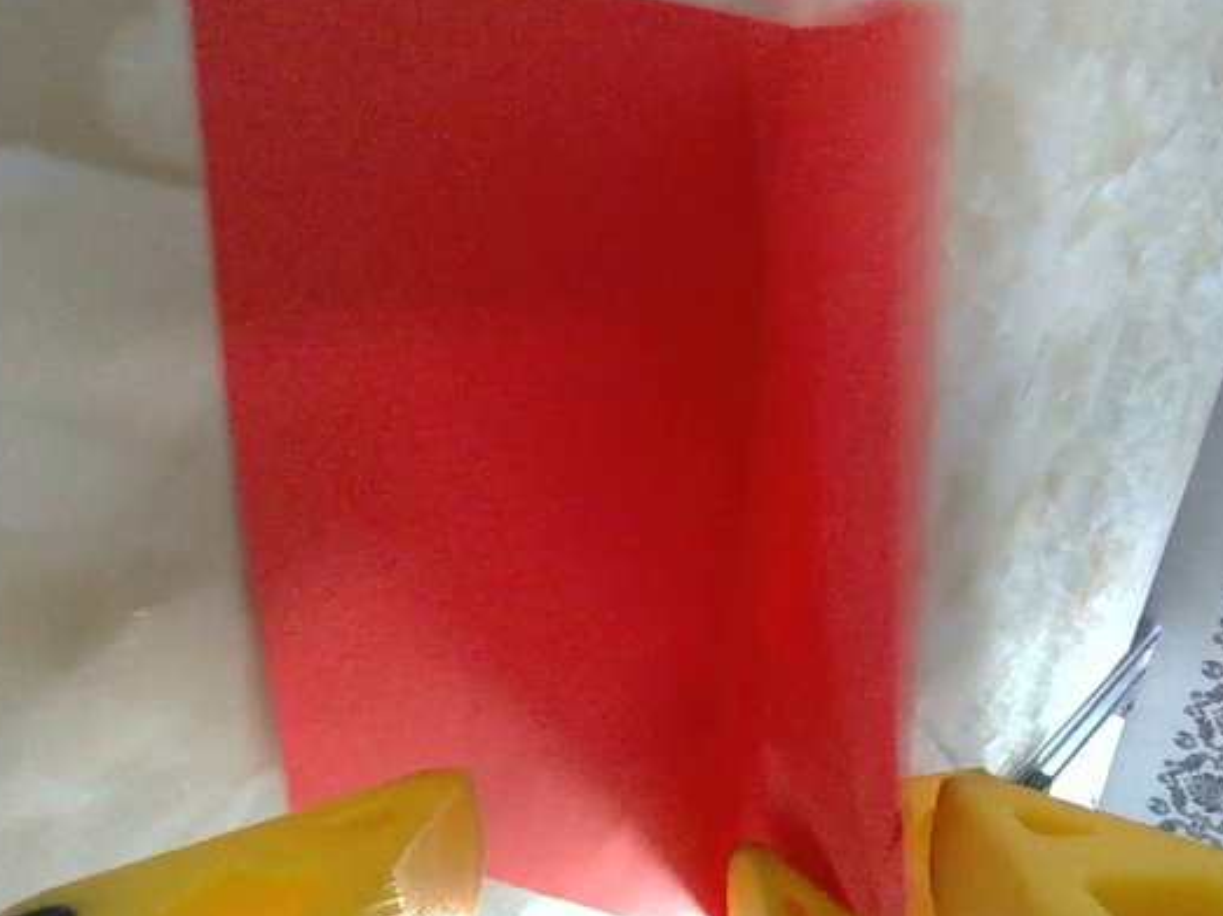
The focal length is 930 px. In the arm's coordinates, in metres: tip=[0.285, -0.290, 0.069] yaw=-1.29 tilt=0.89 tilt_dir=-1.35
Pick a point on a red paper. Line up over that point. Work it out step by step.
Red paper: at (565, 265)
Spot straight below the gripper: (393, 614)
Error right in the picture ≈ 0.033 m
Error up in the picture ≈ 0.040 m
Picture right, in the arm's axes = (cos(yaw), sin(yaw)) = (cos(-1.29), sin(-1.29)) = (0.277, -0.961)
Picture up, in the arm's axes = (-sin(yaw), cos(yaw)) = (0.961, 0.277)
Move = error right * picture right + error up * picture up = 0.033 * (0.277, -0.961) + 0.040 * (0.961, 0.277) = (0.048, -0.021) m
Goal = tip + move = (0.285, -0.290) + (0.048, -0.021) = (0.333, -0.311) m
Length of the move = sqrt(0.048^2 + (-0.021)^2) = 0.052 m
Lined up already (within 0.02 m)? 0.052 >= 0.02, so no
